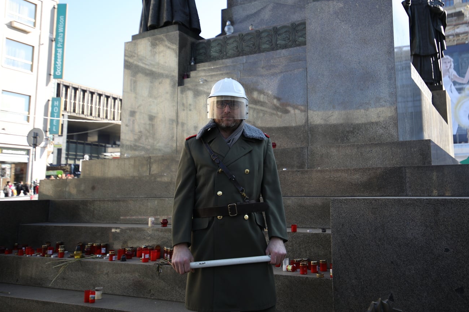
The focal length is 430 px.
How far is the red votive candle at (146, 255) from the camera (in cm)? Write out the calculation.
Opposite edges: (145, 246), (145, 262)
True size ≈ 18.1 cm
Size in the image = 262 − 246 = 16 px
Depth = focal length × true size ÷ size in the image = 430 × 18.1 ÷ 16 = 486.4 cm
